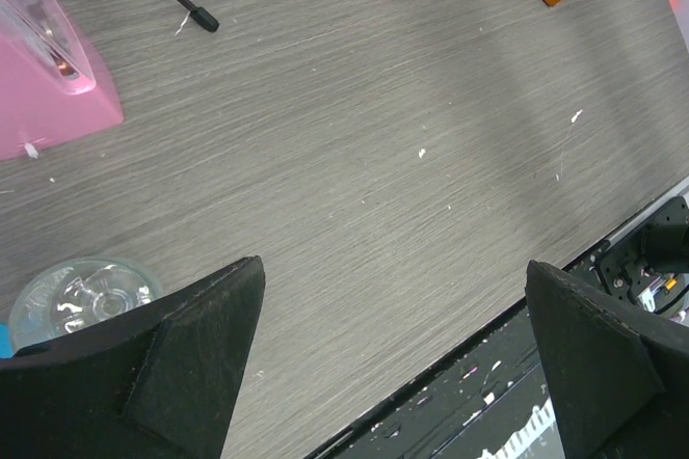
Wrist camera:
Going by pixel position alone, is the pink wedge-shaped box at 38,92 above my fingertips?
Yes.
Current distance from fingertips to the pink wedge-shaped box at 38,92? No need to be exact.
0.25 meters away.
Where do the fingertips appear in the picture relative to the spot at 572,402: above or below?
The fingertips appear above the spot at 572,402 in the picture.
